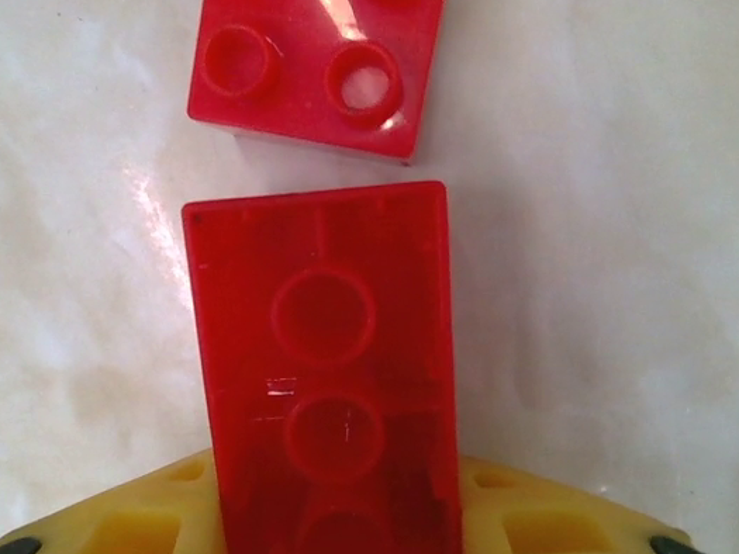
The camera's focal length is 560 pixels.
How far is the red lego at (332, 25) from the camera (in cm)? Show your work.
True size ~ 3.1 cm
Edges: (204, 1), (434, 45)
Size in pixels = sqrt((434 - 204)**2 + (45 - 1)**2) = 234 px
Depth = focal length * true size / size in pixels = 560 * 3.1 / 234 = 7.4 cm
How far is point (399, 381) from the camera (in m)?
0.071
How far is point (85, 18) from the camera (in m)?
0.095
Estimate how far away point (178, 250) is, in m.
0.097
